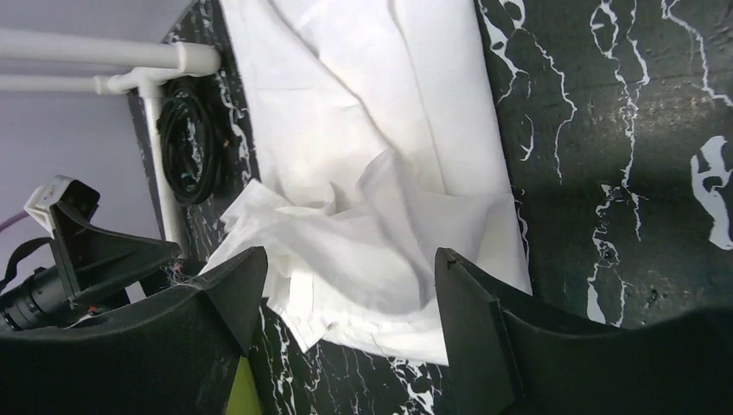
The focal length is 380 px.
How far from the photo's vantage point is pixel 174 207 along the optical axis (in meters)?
0.619

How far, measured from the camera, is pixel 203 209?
572mm

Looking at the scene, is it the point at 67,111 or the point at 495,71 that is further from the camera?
the point at 67,111

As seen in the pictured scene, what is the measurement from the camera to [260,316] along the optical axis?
50.9cm

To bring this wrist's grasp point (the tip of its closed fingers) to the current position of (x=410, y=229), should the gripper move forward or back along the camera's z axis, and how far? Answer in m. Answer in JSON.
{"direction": "forward", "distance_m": 0.059}

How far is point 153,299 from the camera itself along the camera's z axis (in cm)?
9.2

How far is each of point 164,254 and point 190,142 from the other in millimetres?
282

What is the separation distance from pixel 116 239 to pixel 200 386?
11.98 inches

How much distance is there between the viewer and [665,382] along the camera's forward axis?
1.59 inches

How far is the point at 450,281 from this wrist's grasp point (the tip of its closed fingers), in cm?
4.6

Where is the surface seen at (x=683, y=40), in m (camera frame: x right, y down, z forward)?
(0.144, -0.078, 0.169)

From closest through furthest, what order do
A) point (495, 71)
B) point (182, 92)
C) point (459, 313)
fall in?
point (459, 313)
point (495, 71)
point (182, 92)

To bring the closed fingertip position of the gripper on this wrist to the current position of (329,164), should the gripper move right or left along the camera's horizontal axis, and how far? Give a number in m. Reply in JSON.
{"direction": "left", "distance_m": 0.025}

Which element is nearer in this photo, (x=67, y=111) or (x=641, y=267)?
(x=641, y=267)

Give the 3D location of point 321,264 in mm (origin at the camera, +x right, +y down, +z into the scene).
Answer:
(-27, 31, 220)

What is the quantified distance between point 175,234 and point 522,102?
59.0cm

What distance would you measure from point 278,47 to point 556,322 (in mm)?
327

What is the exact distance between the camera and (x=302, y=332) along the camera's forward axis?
14.84 inches

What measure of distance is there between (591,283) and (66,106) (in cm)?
86.4

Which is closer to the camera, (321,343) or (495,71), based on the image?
(495,71)

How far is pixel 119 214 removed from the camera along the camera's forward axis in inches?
28.92

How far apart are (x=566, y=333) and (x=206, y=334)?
0.080 meters

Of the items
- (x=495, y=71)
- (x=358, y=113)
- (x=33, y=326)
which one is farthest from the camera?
(x=33, y=326)

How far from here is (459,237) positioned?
0.215 m

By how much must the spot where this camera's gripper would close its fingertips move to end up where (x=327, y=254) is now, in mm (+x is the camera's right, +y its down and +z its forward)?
(-15, 8, 70)

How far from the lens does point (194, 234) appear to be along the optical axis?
0.617 metres

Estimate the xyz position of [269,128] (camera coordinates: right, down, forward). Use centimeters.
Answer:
(-9.7, -8.2, 37.0)
